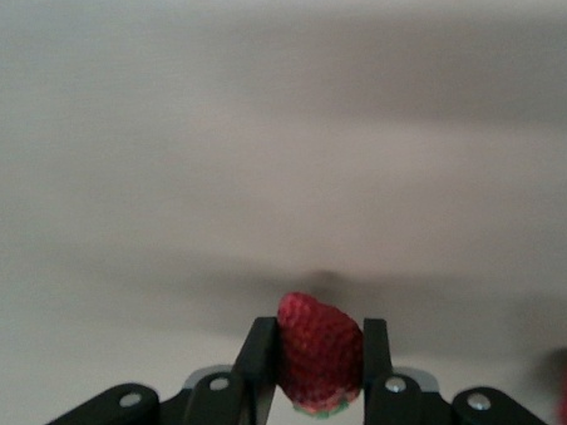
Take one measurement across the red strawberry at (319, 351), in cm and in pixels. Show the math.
True size ≈ 3.2 cm
Opposite edges: (319, 301), (319, 414)
Size in the image = 414 - 301 = 113 px
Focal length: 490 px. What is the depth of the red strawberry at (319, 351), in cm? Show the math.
Depth = focal length · true size / size in the image = 490 · 3.2 / 113 = 13.9 cm
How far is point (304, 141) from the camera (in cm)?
15.3
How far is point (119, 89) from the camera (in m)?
0.150
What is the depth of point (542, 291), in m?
0.167
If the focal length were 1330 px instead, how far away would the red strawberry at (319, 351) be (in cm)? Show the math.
Depth = focal length · true size / size in the image = 1330 · 3.2 / 113 = 37.7 cm
